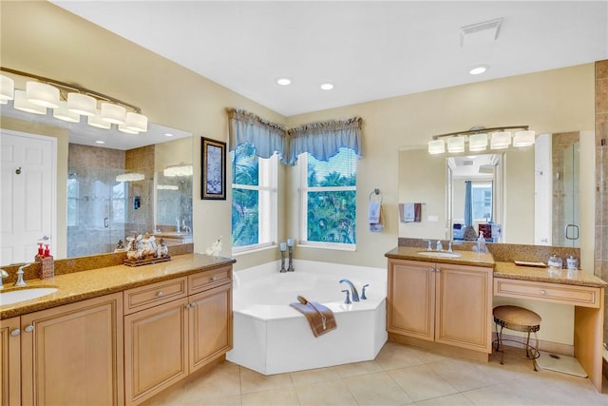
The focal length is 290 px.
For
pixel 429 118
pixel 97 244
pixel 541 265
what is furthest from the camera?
pixel 429 118

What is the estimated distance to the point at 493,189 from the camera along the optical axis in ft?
9.37

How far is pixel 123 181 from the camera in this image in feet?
7.29

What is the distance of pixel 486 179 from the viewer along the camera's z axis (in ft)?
9.49

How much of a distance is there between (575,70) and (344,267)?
9.65 ft

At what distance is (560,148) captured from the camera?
8.52 ft

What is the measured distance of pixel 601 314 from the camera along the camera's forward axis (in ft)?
6.81

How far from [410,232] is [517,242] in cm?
97

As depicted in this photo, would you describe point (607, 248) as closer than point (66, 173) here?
No

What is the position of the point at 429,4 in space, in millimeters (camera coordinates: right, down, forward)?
(781, -1232, 1776)

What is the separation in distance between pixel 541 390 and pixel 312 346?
5.59 feet

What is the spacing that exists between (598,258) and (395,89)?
93.8 inches

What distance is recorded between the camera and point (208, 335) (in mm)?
2221

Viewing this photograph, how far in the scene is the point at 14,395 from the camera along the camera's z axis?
130cm

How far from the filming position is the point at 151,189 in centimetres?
242

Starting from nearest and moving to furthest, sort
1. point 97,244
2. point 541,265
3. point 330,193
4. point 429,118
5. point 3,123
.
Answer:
1. point 3,123
2. point 97,244
3. point 541,265
4. point 429,118
5. point 330,193

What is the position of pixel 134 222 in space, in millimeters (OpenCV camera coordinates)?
(-1357, 152, 2291)

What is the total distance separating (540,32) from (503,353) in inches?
105

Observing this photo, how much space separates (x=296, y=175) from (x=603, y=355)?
3.44 m

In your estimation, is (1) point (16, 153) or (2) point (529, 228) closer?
(1) point (16, 153)

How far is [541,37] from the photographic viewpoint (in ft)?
6.97

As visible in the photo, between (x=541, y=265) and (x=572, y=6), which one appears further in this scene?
(x=541, y=265)

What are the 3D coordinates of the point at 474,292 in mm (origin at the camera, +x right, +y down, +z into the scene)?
(1463, 766, 2455)
